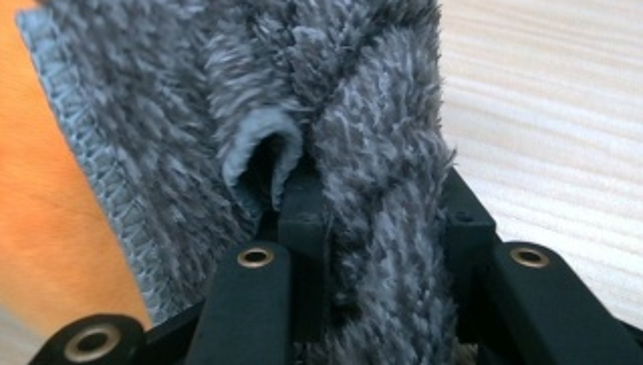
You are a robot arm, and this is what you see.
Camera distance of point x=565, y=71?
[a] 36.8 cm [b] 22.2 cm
[b] 22.2 cm
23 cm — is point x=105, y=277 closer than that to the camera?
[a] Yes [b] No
[a] Yes
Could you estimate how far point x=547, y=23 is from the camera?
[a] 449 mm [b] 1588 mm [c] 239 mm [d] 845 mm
[c] 239 mm
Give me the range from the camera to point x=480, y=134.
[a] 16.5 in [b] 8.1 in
[b] 8.1 in
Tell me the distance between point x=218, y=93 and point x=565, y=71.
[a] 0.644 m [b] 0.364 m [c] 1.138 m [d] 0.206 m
[d] 0.206 m
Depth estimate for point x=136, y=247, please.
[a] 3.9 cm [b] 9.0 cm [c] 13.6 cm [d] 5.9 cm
[b] 9.0 cm
